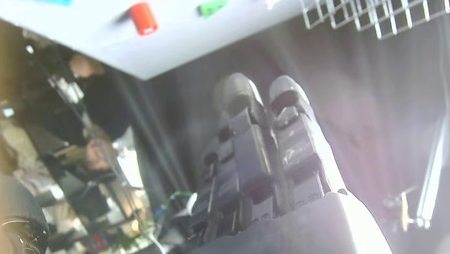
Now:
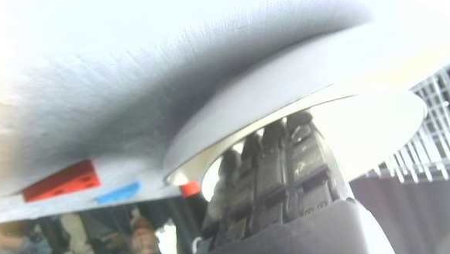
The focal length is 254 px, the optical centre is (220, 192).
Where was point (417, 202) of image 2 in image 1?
[376, 75]
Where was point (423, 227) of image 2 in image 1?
[378, 102]
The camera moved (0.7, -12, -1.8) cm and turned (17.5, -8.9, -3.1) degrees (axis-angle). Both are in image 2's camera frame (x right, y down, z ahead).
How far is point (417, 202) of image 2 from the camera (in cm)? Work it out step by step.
Match in image 1: (376, 75)
Lens distortion: small
Corrected for the turn = (376, 75) rotated by (-17.5, 8.9, 3.1) degrees = (424, 162)
Shift in y = 162 − 202 = -40 px
Pixels from centre = 162 − 192 = -30 px
Depth = (focal length × move down − pixels from centre × move ahead) / shift = (254 × (-12) − (-30) × (-1.8)) / (-40) = (-3048 − 54) / (-40) = -3102 / (-40) = 77.5 cm
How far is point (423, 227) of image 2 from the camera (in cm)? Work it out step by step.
Match in image 1: (378, 102)
Lens distortion: small
Corrected for the turn = (378, 102) rotated by (-17.5, 8.9, 3.1) degrees = (431, 188)
Shift in y = 188 − 227 = -39 px
Pixels from centre = 188 − 192 = -4 px
Depth = (focal length × move down − pixels from centre × move ahead) / shift = (254 × (-12) − (-4) × (-1.8)) / (-39) = (-3048 − 7.2) / (-39) = -3055.2 / (-39) = 78.3 cm
